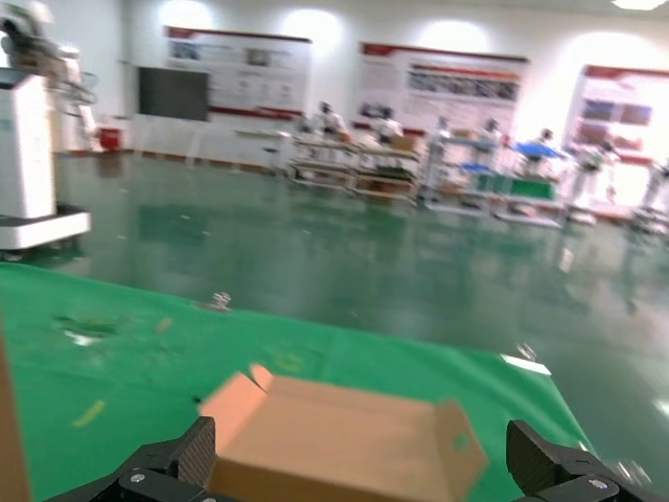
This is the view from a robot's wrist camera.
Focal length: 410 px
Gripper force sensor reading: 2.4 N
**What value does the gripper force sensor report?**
The gripper force sensor reports 2.4 N.

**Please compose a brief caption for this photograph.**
Gripper view of a spacious robotics workspace

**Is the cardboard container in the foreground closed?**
No, it is open.

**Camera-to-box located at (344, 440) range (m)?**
Roughly 0.48 m

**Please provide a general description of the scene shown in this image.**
The image shows a large, brightly lit indoor room with white walls, display boards and a shiny floor. In the foreground, an open cardboard box rests on a green-covered surface, with two dark gripper fingers visible at the bottom edge. Workstations and equipment stand along the far side of the room.

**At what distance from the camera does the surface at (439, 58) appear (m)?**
Roughly 5.66 m

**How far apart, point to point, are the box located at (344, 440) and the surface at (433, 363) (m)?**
Roughly 0.26 m

